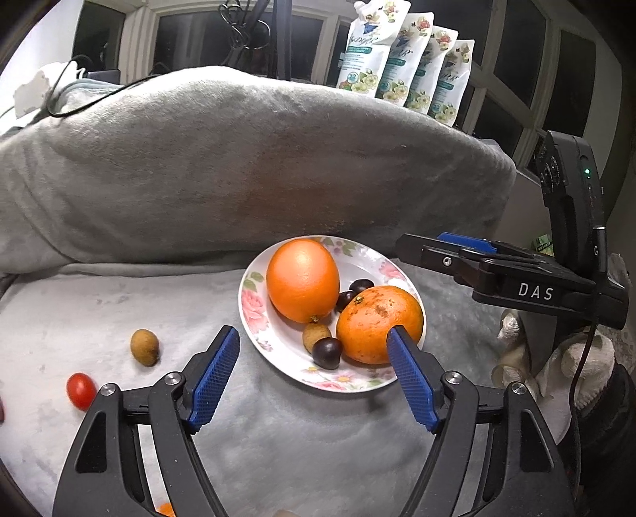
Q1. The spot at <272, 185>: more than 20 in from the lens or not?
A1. no

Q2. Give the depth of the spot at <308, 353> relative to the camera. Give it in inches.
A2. 8.0 in

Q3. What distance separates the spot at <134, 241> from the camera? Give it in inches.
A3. 8.2 in

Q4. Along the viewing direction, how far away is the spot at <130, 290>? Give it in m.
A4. 0.210 m

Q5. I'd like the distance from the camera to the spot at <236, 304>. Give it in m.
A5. 0.230 m

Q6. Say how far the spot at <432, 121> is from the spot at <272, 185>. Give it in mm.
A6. 198 mm

